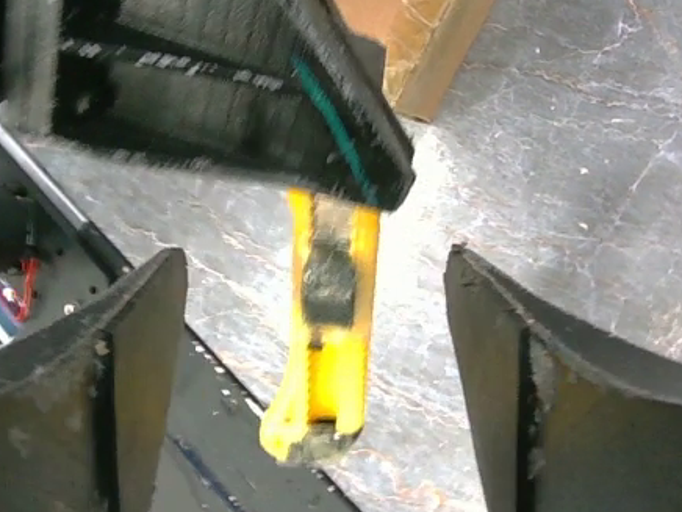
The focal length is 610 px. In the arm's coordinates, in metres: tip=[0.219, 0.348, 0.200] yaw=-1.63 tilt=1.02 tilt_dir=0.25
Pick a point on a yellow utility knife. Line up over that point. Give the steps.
Yellow utility knife: pixel (315, 418)
Going straight down, the gripper lands at: (333, 261)
Gap right in the image ≈ -0.020 m
Gap up in the image ≈ -0.050 m
Image right, in the arm's axes = (cos(yaw), sin(yaw)) = (cos(-1.63), sin(-1.63)) = (-0.059, -0.998)
Image up, in the arm's axes = (-sin(yaw), cos(yaw)) = (0.998, -0.059)
Move = gap right × image right + gap up × image up = -0.020 × (-0.059, -0.998) + (-0.050) × (0.998, -0.059) = (-0.049, 0.023) m
Goal = tip + move = (0.219, 0.348) + (-0.049, 0.023) = (0.170, 0.371) m
Distance to move = √((-0.049)² + 0.023²) = 0.054 m
Already lined up (within 0.02 m)? 0.054 ≥ 0.02, so no
